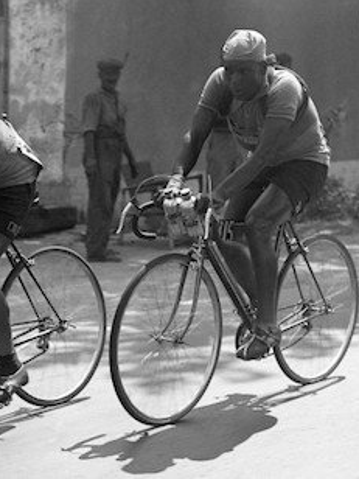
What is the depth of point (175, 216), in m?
5.744
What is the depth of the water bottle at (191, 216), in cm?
575.0
